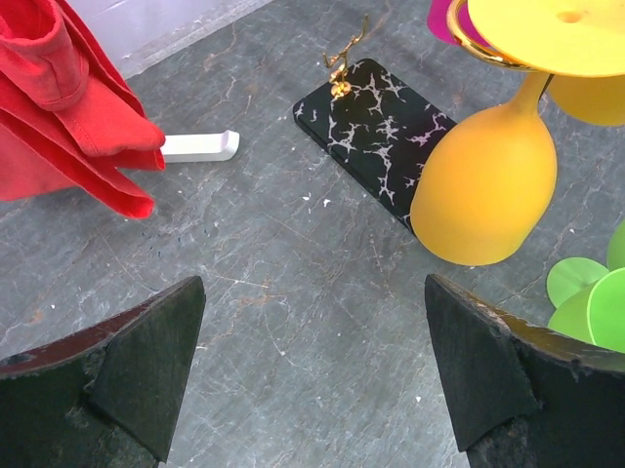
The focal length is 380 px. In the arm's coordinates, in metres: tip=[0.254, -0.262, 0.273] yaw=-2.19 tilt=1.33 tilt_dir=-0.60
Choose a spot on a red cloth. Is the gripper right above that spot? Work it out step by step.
Red cloth: pixel (74, 124)
Where the gripper would land: (331, 364)
Gap right in the image ~ -0.169 m
Gap up in the image ~ 0.135 m
Image right, in the arm's axes = (cos(yaw), sin(yaw)) = (cos(-2.19), sin(-2.19)) = (-0.580, -0.814)
Image up, in the arm's axes = (-sin(yaw), cos(yaw)) = (0.814, -0.580)
Move = gap right * image right + gap up * image up = -0.169 * (-0.580, -0.814) + 0.135 * (0.814, -0.580) = (0.208, 0.059) m
Goal = tip + move = (0.254, -0.262) + (0.208, 0.059) = (0.462, -0.203) m
Length of the move = sqrt(0.208**2 + 0.059**2) = 0.216 m
Lined up (within 0.02 m)? 0.216 >= 0.02, so no
